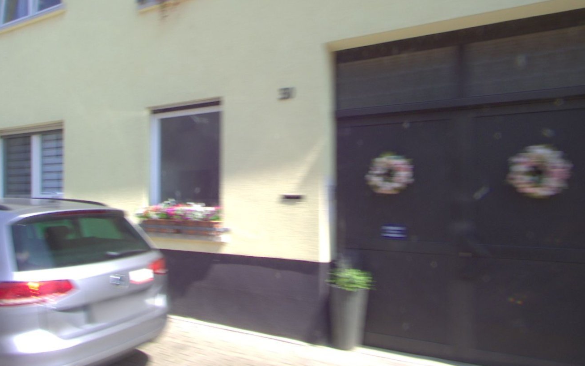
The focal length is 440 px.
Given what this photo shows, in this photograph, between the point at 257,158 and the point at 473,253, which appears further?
the point at 257,158

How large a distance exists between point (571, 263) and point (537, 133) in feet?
3.53

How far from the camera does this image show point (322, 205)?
178 inches

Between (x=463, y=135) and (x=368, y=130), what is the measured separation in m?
0.87

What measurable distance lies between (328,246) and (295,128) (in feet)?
4.04

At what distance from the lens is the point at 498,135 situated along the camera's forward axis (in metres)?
4.14

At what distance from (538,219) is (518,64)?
1.75m

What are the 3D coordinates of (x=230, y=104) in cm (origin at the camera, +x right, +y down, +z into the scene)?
(-72, -88, 508)

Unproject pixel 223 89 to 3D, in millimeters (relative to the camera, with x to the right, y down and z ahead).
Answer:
(-821, -1061, 5122)

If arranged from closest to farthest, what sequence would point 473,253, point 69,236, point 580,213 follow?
point 69,236, point 580,213, point 473,253

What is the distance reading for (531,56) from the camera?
14.4 ft

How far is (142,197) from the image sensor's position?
5607 millimetres

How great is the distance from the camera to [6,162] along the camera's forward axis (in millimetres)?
7256

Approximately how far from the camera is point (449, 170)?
427 centimetres

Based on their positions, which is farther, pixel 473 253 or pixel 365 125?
pixel 365 125

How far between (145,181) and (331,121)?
2.58 m

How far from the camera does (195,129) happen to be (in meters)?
6.98

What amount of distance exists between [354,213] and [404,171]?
656 millimetres

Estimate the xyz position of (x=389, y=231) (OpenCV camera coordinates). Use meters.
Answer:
(0.95, 0.46, 4.48)

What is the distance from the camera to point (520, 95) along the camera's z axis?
4018mm

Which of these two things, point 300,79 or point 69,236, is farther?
point 300,79

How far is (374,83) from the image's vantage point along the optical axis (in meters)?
5.59

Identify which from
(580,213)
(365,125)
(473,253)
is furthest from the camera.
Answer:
(365,125)
